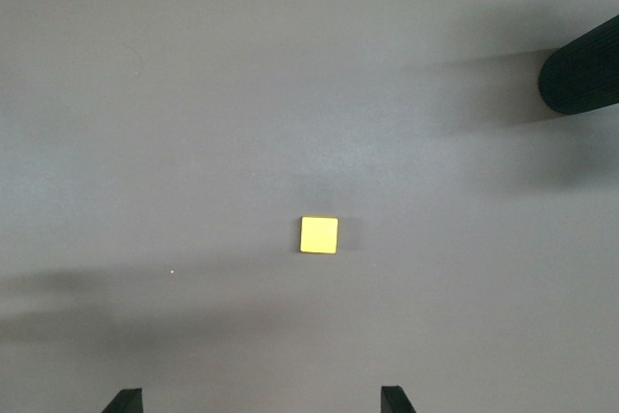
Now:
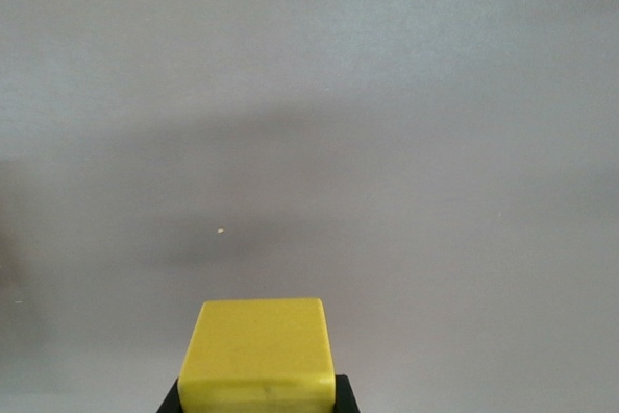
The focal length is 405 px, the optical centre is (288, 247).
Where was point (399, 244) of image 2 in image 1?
[305, 285]
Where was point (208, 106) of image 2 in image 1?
[172, 181]
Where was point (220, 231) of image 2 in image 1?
[172, 272]
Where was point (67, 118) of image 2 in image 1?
[68, 184]
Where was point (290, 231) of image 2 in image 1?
[225, 273]
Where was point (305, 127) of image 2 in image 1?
[238, 198]
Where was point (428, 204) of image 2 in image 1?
[324, 256]
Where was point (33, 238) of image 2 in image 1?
[21, 273]
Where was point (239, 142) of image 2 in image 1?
[191, 206]
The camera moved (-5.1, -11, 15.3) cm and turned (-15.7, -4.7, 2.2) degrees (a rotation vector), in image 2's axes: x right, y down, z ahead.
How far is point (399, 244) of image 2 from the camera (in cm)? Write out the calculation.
In image 1: (305, 285)
Lens distortion: small
Without the rotation = (305, 285) rotated by (15.7, 4.7, -2.2) degrees = (338, 172)
Shift in y = 172 - 244 = -72 px
Pixels from centre = 172 - 247 = -75 px
Depth = (focal length * move down - pixels from centre * move ahead) / shift = (405 * (-11) - (-75) * 15.3) / (-72) = (-4455 - (-1147.5)) / (-72) = -3307.5 / (-72) = 45.9 cm
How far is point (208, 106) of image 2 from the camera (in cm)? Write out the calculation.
In image 1: (172, 181)
Lens distortion: small
Without the rotation = (172, 181) rotated by (15.7, 4.7, -2.2) degrees = (194, 66)
Shift in y = 66 - 106 = -40 px
Pixels from centre = 66 - 247 = -181 px
Depth = (focal length * move down - pixels from centre * move ahead) / shift = (405 * (-11) - (-181) * 15.3) / (-40) = (-4455 - (-2769.3)) / (-40) = -1685.7 / (-40) = 42.1 cm
